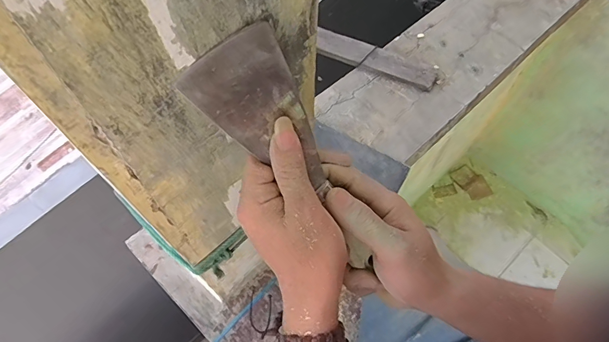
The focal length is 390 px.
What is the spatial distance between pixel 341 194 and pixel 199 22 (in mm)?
140

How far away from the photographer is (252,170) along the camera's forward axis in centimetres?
25.3

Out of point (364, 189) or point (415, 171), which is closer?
point (364, 189)

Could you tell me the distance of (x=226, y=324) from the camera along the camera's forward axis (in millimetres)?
576

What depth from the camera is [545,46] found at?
3.955 feet

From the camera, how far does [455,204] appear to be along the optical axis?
1.66 m

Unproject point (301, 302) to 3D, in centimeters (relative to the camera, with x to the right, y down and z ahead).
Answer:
(-0.2, 8.3, 24.8)

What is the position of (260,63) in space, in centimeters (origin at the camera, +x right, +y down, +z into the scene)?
(-2.8, -6.9, 25.0)

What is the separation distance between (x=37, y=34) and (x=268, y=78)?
12.7 centimetres

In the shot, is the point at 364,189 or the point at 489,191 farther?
the point at 489,191

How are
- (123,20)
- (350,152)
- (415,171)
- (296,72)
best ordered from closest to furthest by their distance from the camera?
(123,20)
(296,72)
(350,152)
(415,171)

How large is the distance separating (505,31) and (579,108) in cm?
61.1

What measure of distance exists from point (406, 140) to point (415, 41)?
26.2 cm

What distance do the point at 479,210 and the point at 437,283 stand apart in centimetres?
153.8

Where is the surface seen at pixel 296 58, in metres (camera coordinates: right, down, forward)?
(-0.007, -0.092, 0.318)

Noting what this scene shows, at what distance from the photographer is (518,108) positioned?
1401 mm

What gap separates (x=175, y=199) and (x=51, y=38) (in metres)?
0.17

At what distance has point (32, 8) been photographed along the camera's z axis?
152mm

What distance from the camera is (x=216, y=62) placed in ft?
0.78

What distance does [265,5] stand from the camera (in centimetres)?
25.0

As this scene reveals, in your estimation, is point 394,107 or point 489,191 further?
point 489,191

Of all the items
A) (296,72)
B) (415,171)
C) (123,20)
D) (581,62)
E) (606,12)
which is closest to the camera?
(123,20)

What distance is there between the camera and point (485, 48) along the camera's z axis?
855 mm
